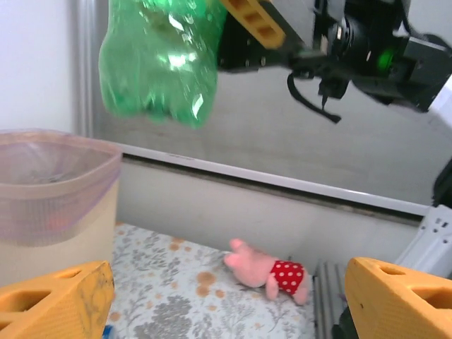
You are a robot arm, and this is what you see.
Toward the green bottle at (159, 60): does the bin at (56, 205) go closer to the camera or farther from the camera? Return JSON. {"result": "closer"}
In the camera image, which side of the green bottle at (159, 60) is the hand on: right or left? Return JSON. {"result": "right"}
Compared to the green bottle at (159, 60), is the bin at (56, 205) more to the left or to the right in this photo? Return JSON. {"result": "left"}
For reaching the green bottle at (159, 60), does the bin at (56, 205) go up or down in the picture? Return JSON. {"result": "up"}
